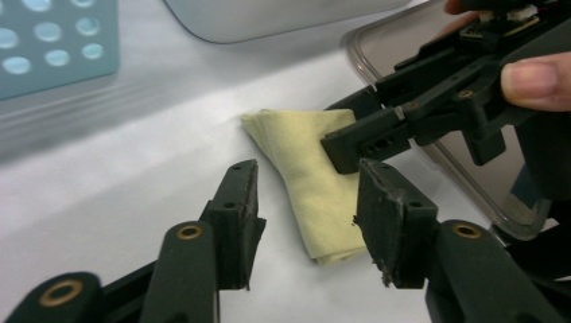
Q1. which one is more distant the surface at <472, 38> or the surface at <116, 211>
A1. The surface at <472, 38>.

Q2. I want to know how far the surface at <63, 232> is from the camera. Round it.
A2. About 12 centimeters.

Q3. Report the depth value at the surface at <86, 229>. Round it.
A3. About 13 centimeters.

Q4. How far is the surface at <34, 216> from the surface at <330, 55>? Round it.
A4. About 23 centimeters.

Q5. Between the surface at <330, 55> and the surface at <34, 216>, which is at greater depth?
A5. The surface at <330, 55>.

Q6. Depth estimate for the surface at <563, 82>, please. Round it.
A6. About 12 centimeters.

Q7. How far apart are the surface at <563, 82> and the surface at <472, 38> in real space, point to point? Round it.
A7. About 6 centimeters.

